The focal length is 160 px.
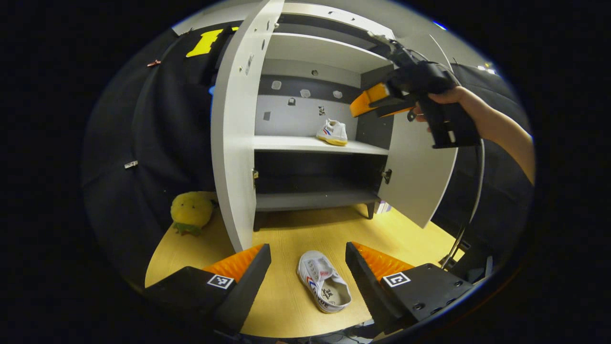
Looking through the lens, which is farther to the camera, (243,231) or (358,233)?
(358,233)

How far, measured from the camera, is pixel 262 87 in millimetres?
513

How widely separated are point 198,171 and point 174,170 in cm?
16.0

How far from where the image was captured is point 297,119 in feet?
1.95

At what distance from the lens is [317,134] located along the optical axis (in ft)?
1.90

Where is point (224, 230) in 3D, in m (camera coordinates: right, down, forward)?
(-0.274, 0.220, 0.439)

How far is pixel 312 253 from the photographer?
1.161 feet

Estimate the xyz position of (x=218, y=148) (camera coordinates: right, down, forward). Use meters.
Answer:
(-0.083, -0.027, 0.130)

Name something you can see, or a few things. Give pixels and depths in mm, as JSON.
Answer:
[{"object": "canvas shoe", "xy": [323, 288], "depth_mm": 255}, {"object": "woodgrain tabletop", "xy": [200, 249], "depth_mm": 330}]

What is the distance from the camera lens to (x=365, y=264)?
92 millimetres

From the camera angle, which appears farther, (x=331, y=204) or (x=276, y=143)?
(x=331, y=204)

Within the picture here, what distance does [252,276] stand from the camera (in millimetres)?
85

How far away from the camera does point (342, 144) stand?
438 millimetres

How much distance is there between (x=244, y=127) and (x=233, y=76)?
11.8cm

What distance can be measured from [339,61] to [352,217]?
2.533 feet

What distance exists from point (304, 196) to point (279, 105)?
41.3 centimetres

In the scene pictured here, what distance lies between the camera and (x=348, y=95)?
24.04 inches

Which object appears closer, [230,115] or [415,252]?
[230,115]
